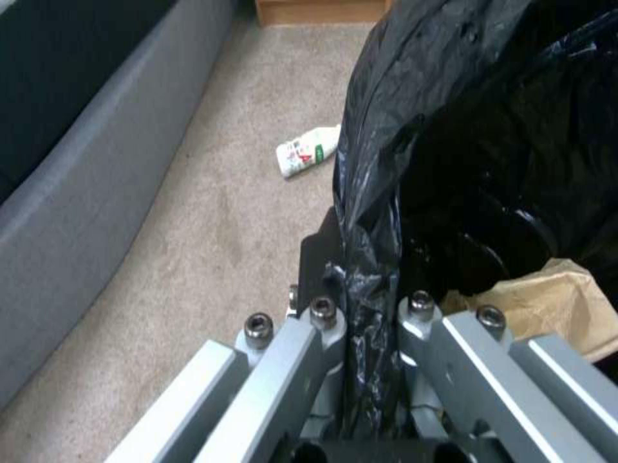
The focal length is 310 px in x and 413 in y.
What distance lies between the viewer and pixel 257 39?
0.95 m

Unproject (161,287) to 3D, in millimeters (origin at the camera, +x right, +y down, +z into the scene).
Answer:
(-272, 72, 580)

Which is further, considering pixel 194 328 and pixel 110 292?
pixel 110 292

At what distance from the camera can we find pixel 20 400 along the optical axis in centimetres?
52.3

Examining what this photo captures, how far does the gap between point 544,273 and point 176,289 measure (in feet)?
1.78

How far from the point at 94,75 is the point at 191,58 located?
0.27m

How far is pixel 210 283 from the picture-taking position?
56.7 cm

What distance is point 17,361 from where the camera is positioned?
1.650 ft

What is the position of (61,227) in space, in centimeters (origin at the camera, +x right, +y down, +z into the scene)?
(-38.9, -0.9, 49.1)

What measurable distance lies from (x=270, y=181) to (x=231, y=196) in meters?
0.08

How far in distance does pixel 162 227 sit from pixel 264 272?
0.25m

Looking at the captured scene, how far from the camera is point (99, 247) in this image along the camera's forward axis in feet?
1.84

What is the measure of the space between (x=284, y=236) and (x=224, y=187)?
179 millimetres

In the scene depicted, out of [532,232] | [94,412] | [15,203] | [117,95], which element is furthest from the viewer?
[117,95]

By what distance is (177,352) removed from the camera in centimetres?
51.4

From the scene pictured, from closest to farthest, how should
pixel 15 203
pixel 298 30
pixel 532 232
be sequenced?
pixel 532 232, pixel 15 203, pixel 298 30

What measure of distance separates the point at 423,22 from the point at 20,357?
678 mm

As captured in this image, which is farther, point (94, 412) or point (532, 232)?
point (94, 412)

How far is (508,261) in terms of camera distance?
0.25 metres

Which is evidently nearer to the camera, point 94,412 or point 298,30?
point 94,412

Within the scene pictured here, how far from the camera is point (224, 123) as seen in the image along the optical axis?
777 mm

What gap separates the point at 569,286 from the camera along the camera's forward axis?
21.1 centimetres

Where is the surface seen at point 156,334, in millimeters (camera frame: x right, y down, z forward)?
(-259, 128, 535)
